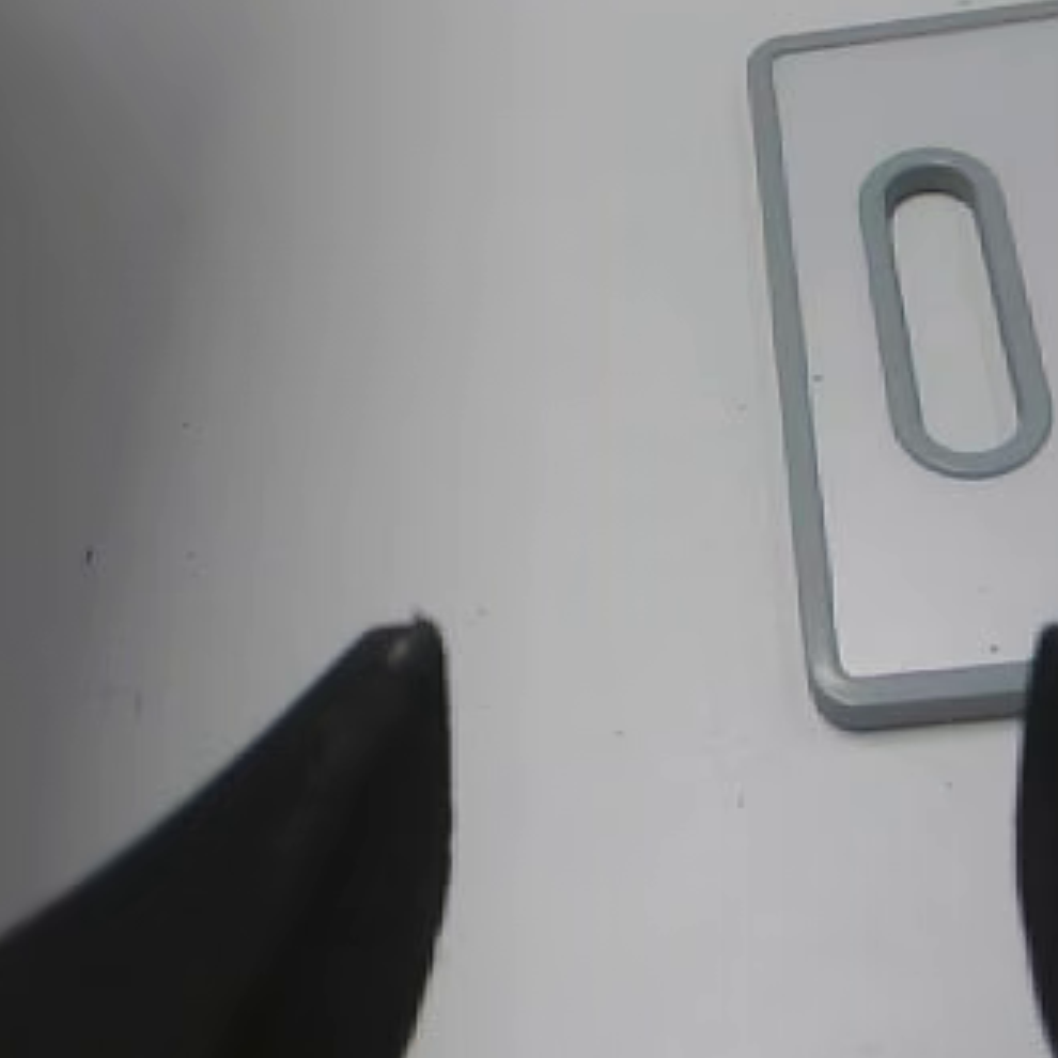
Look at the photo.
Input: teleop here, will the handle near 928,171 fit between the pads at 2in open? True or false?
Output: True
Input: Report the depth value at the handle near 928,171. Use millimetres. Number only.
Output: 442
